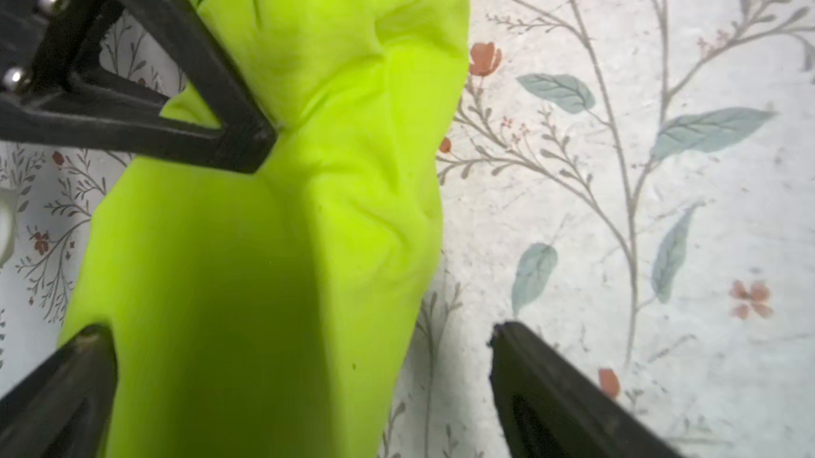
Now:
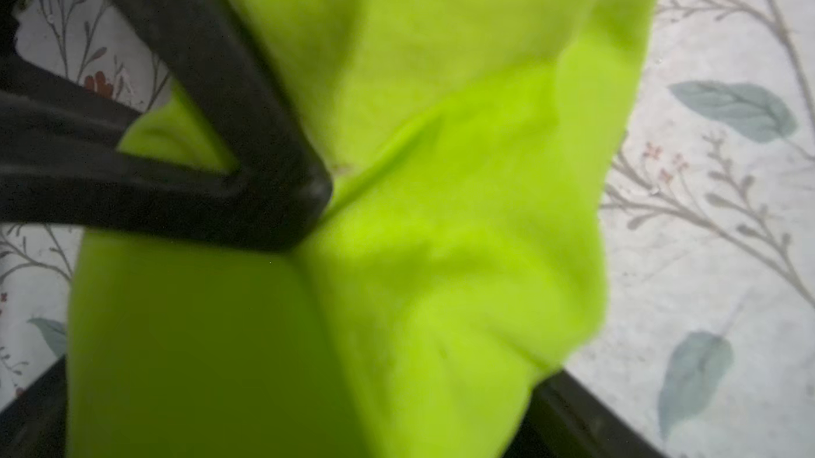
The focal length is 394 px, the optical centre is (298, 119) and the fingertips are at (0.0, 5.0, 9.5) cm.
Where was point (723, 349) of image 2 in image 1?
[551, 254]
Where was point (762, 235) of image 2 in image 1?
[575, 176]
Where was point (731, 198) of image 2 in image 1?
[555, 152]
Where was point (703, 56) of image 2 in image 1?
[538, 57]
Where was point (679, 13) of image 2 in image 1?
[523, 28]
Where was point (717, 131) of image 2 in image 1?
[547, 107]
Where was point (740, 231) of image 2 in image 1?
[561, 173]
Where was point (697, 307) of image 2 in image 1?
[535, 227]
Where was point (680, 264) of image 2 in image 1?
[524, 197]
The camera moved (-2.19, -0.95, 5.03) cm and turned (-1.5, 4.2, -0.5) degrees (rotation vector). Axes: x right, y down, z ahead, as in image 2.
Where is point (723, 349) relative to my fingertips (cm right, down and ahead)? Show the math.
In image 1: (551, 254)
Lens distortion: small
Without the rotation = (551, 254) rotated by (1.5, -4.2, 0.5) degrees = (509, 239)
Parallax in x = 509 - 723 = -214 px
Pixels from centre = 509 - 298 = 211 px
Depth = (focal length · move right - pixels from centre · move ahead) / parallax = (394 · (-2.19) - 211 · 5.03) / (-214) = (-862.86 - 1061.33) / (-214) = -1924.19 / (-214) = 9.0 cm
Right of the camera ≈ 9.8 cm
Down from the camera ≈ 5.0 cm
From the fingertips = (right, down, depth) - fingertips = (9.8, 5.0, 9.0) - (0.0, 5.0, 9.5) = (9.8, 0.0, -0.5) cm
If I closed now, would that point be between the fingertips? no
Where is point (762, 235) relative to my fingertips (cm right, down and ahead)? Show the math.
In image 1: (575, 176)
Lens distortion: small
Without the rotation = (575, 176) rotated by (1.5, -4.2, 0.5) degrees = (533, 165)
Parallax in x = 533 - 762 = -229 px
Pixels from centre = 533 - 298 = 235 px
Depth = (focal length · move right - pixels from centre · move ahead) / parallax = (394 · (-2.19) - 235 · 5.03) / (-229) = (-862.86 - 1182.05) / (-229) = -2044.91 / (-229) = 8.9 cm
Right of the camera ≈ 10.6 cm
Down from the camera ≈ 2.5 cm
From the fingertips = (right, down, depth) - fingertips = (10.6, 2.5, 8.9) - (0.0, 5.0, 9.5) = (10.6, -2.5, -0.6) cm
If I closed now, would that point be between the fingertips? no
